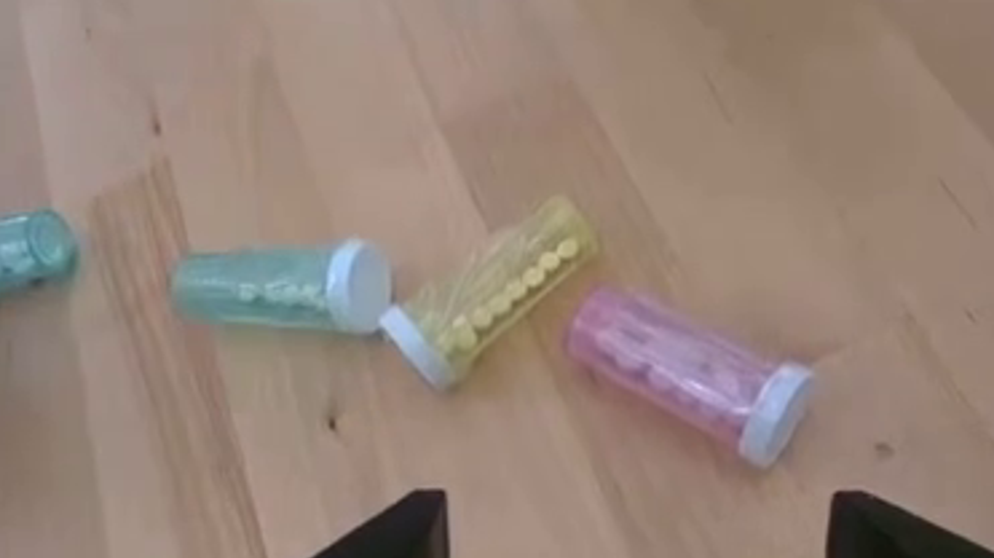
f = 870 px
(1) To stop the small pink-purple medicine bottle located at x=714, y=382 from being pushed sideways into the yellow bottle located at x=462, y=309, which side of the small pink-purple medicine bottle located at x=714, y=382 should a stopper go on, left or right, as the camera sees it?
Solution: left
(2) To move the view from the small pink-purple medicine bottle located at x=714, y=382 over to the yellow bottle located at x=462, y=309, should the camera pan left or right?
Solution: left
